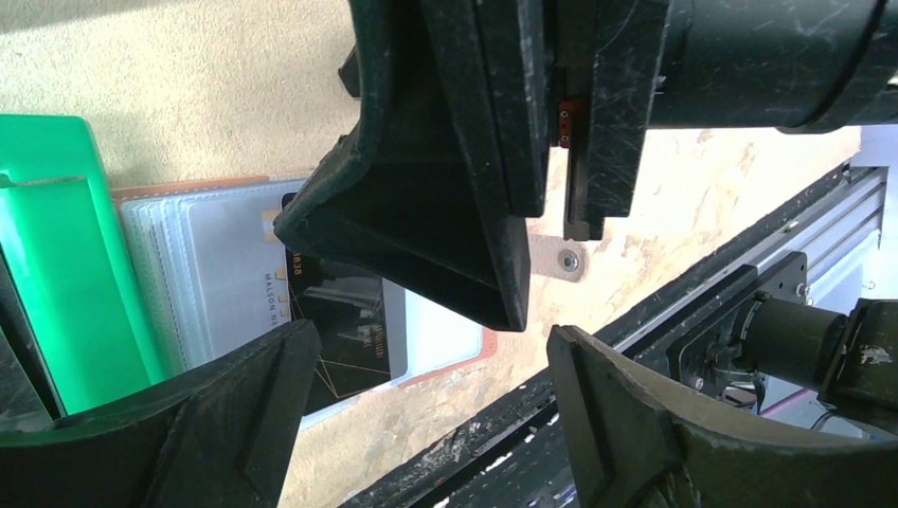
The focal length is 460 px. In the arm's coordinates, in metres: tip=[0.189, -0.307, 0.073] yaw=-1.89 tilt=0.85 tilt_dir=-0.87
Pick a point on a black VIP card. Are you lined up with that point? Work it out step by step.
Black VIP card: at (335, 290)
Where the gripper would land if lowered vertically: (375, 301)
Error right in the image ~ -0.018 m
Error up in the image ~ 0.007 m
Image right, in the arm's axes = (cos(yaw), sin(yaw)) = (cos(-1.89), sin(-1.89)) = (-0.314, -0.949)
Image up, in the arm's axes = (-sin(yaw), cos(yaw)) = (0.949, -0.314)
Move = error right * image right + error up * image up = -0.018 * (-0.314, -0.949) + 0.007 * (0.949, -0.314) = (0.012, 0.015) m
Target = tip + move = (0.189, -0.307) + (0.012, 0.015) = (0.201, -0.292) m
Distance to move = sqrt(0.012**2 + 0.015**2) = 0.019 m
Lined up (within 0.02 m)? 0.019 < 0.02, so yes
